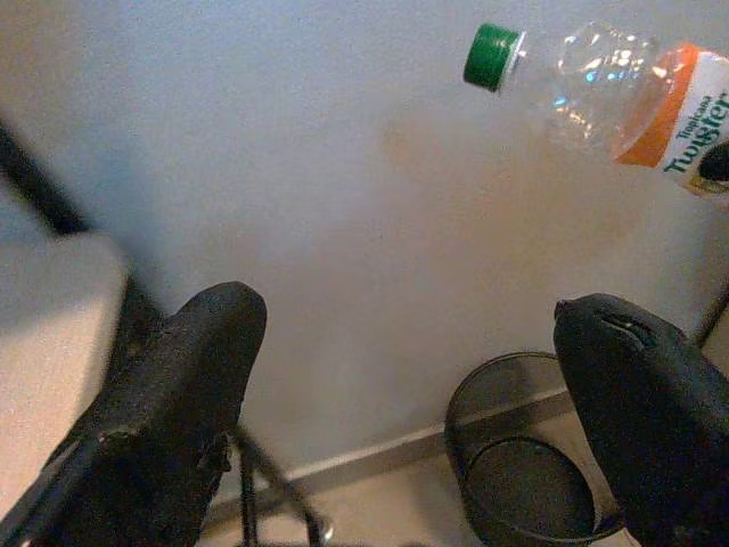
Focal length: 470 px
[request] Please report the distance between the lens and point 283,68. Use cm. Roughly is fine. Return JSON.
[reply] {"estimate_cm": 32}
[request] So how far is point 273,196 from point 283,68 (cm)? Roughly is fine. Return JSON.
[reply] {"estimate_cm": 11}
[request] Could you estimate how far point 326,143 is from the camera (cm)? Roughly is fine. Return JSON.
[reply] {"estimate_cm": 37}
[request] Need the farther of point 204,307 and point 162,491 from the camera. Return JSON.
[reply] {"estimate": "point 204,307"}
[request] the depth at point 273,196 (cm)? Roughly is fine. Return JSON.
[reply] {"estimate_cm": 39}
[request] Give the depth of point 196,160 relative to the camera. Use cm. Roughly is fine. Return JSON.
[reply] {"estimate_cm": 36}
[request] Tell me the distance from the viewpoint to point 186,271. Use cm. Roughly is fine. Return JSON.
[reply] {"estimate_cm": 43}
